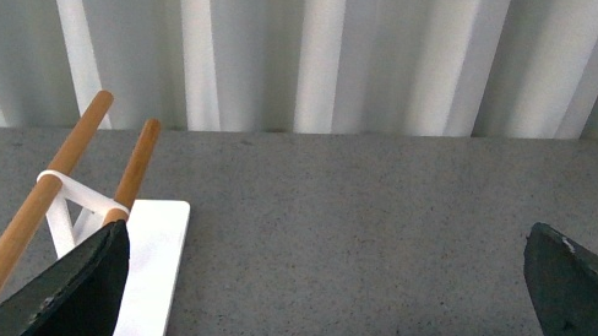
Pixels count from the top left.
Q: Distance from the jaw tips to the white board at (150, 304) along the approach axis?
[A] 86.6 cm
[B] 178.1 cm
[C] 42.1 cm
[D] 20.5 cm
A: D
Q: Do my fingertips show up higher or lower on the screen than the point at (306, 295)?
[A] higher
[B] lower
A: A
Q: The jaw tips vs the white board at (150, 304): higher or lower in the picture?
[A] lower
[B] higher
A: B
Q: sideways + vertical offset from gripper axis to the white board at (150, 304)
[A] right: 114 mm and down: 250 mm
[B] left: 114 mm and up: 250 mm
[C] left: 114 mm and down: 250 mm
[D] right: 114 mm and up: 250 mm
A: C
